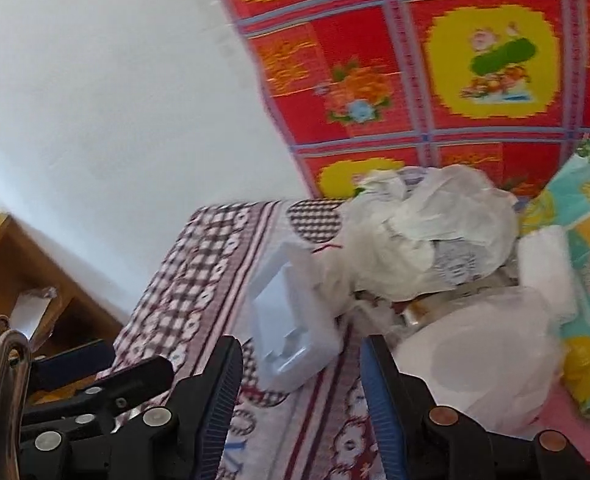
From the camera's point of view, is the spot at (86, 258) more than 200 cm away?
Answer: no
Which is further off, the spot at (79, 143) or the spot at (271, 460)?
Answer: spot at (79, 143)
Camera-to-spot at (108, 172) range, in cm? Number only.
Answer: 56.6
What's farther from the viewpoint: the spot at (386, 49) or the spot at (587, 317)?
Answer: spot at (386, 49)
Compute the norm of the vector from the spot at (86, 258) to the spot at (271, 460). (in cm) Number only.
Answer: 85.8
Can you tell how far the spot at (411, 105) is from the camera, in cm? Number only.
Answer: 31.8
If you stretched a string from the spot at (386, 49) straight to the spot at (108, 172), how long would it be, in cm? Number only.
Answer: 48.3
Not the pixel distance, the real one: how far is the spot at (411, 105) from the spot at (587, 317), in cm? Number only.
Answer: 23.5
